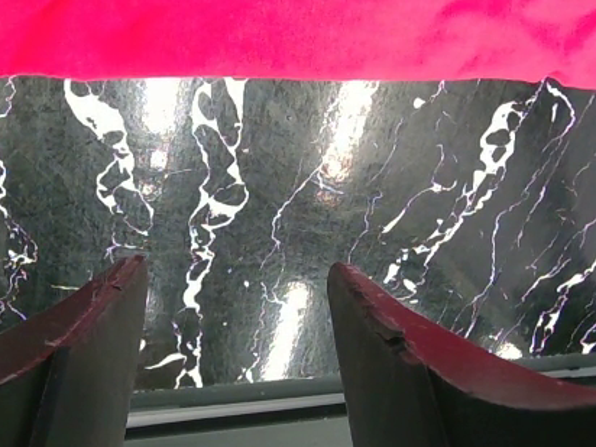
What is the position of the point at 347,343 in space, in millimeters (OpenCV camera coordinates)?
(11, 27, 132)

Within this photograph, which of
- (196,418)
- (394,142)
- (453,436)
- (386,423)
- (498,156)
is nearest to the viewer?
(453,436)

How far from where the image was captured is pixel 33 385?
0.07 meters

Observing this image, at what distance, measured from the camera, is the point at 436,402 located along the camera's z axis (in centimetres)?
7.5

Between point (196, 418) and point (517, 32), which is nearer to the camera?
point (517, 32)

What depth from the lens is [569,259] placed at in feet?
1.35

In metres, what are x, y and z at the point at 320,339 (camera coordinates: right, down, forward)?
(0.014, 0.073, 0.366)

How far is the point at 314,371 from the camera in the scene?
0.38 metres

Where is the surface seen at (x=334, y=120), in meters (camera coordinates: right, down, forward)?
(0.018, -0.051, 0.279)

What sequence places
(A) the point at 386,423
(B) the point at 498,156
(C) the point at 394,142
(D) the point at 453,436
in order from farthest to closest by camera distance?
1. (B) the point at 498,156
2. (C) the point at 394,142
3. (A) the point at 386,423
4. (D) the point at 453,436

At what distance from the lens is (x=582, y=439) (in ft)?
0.16

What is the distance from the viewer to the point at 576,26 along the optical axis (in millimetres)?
282

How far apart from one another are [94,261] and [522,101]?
0.795 ft

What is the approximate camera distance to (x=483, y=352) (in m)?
0.09

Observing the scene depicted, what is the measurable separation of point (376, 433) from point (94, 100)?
0.18 meters

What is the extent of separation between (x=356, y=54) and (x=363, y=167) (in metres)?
0.07

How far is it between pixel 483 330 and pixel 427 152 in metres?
0.17

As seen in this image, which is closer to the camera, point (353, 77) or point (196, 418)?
point (353, 77)

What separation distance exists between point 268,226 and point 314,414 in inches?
6.93

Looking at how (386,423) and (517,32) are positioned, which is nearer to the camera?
(386,423)

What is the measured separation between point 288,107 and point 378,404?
18.4cm

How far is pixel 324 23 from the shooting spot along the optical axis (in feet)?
0.79

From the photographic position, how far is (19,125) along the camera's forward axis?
0.733ft
